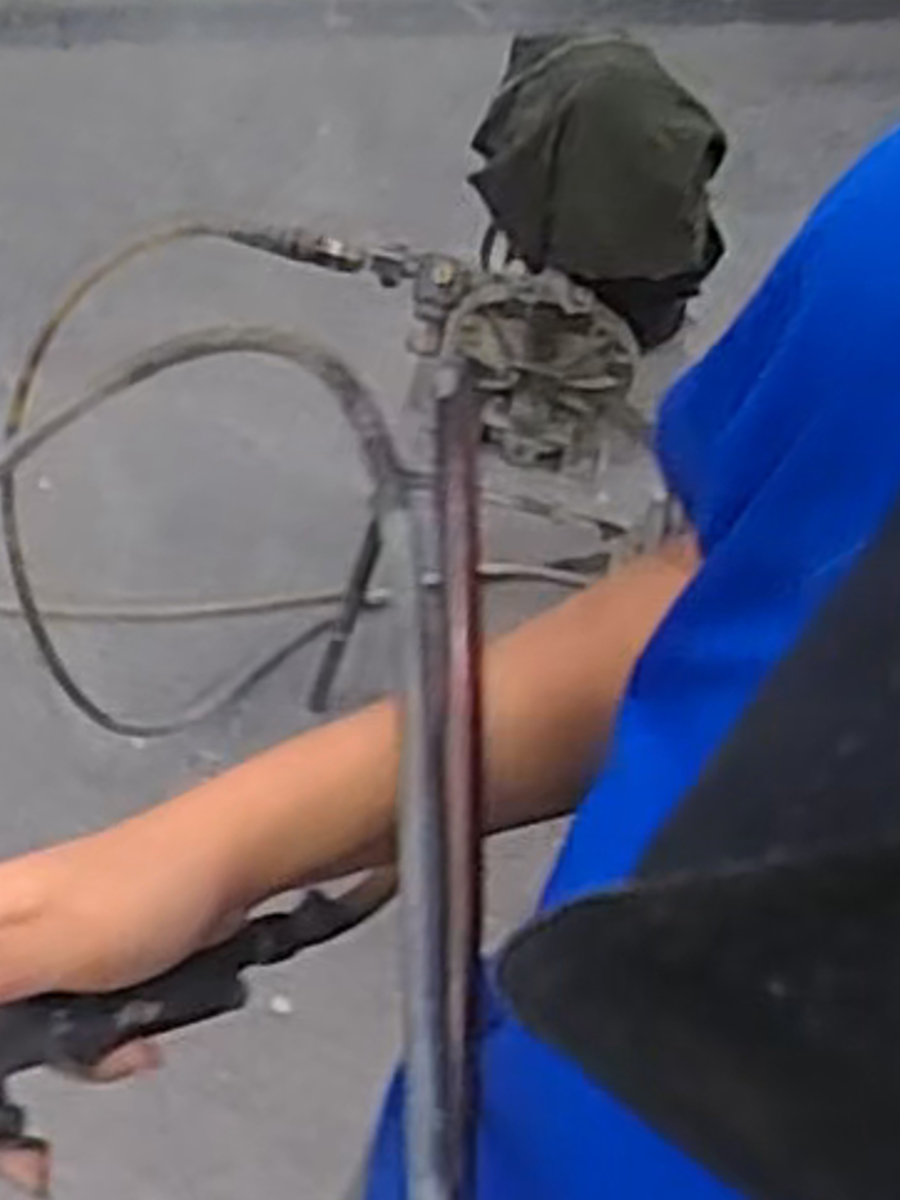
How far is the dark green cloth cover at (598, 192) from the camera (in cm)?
118.4
